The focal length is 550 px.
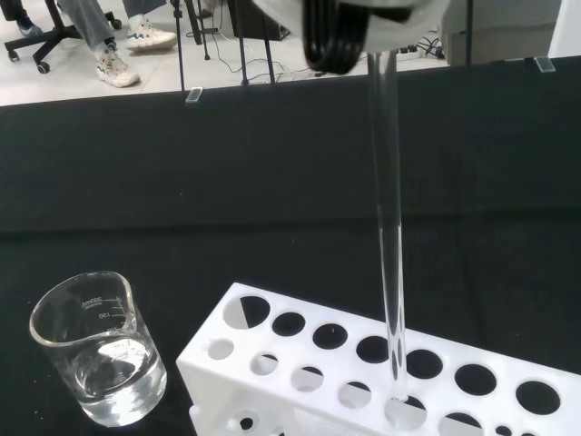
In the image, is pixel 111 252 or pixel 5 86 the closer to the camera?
pixel 111 252

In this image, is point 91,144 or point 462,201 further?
point 91,144

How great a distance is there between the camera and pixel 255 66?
2748 mm

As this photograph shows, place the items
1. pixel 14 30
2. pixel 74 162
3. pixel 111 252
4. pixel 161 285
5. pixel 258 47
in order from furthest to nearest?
pixel 14 30 → pixel 258 47 → pixel 74 162 → pixel 111 252 → pixel 161 285

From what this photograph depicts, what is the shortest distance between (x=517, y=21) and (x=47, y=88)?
7.482ft

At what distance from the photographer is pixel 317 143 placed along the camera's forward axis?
687 millimetres

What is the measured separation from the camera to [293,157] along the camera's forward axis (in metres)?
0.670

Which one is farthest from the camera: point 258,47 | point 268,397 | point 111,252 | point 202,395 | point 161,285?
point 258,47

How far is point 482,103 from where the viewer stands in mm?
713

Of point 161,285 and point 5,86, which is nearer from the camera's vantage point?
point 161,285

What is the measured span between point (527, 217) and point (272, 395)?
0.338 meters

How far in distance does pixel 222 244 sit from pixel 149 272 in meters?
0.076

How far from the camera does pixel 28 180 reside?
70.8 cm

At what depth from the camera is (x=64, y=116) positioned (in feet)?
2.758

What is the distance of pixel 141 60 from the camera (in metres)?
3.023

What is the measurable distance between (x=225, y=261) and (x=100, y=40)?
99.27 inches

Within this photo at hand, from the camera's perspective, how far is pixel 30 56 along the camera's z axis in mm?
3325

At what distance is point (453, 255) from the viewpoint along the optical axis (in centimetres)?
50.6

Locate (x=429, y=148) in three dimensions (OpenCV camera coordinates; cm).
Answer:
(15.9, -8.2, 64.7)

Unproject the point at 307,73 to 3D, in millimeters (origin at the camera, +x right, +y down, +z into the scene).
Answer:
(68, -696, 2647)

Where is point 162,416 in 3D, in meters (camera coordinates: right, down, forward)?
(-0.097, 0.147, 0.414)

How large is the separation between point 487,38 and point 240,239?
169.0cm

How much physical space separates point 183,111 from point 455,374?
0.604 metres
